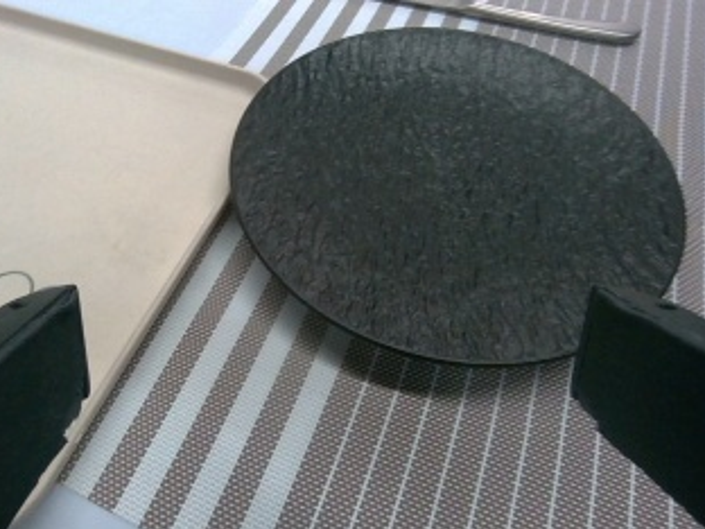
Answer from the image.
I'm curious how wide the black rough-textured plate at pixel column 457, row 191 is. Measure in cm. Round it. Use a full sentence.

The breadth of the black rough-textured plate at pixel column 457, row 191 is about 20cm.

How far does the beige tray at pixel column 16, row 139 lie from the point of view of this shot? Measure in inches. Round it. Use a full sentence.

From the viewpoint of this photo, the beige tray at pixel column 16, row 139 is 11in away.

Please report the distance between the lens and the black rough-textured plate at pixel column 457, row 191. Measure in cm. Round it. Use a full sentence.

The distance between the lens and the black rough-textured plate at pixel column 457, row 191 is 24cm.

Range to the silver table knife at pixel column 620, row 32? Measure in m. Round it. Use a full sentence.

The silver table knife at pixel column 620, row 32 has a depth from the camera of 0.31m.

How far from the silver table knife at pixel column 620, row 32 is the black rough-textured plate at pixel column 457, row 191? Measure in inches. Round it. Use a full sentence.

The Euclidean distance from the black rough-textured plate at pixel column 457, row 191 to the silver table knife at pixel column 620, row 32 measures 7in.

